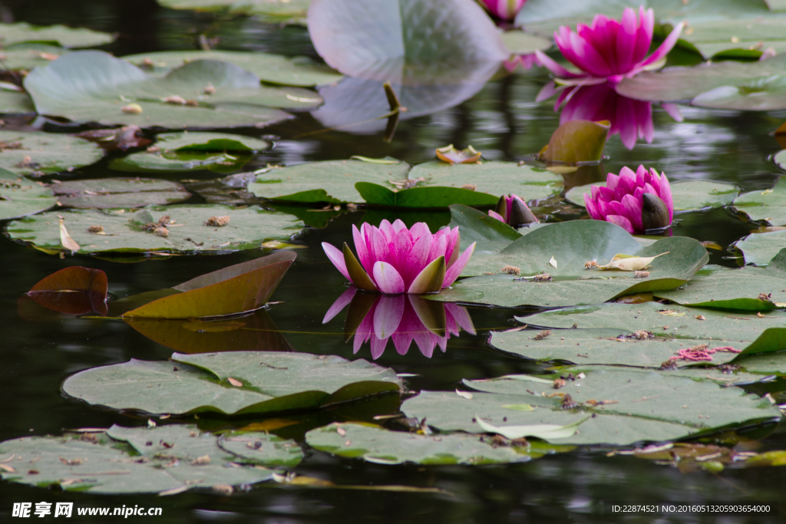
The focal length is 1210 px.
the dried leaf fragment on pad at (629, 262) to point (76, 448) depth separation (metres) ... 0.24
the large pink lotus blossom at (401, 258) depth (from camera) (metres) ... 0.96
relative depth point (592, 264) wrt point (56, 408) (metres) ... 0.19
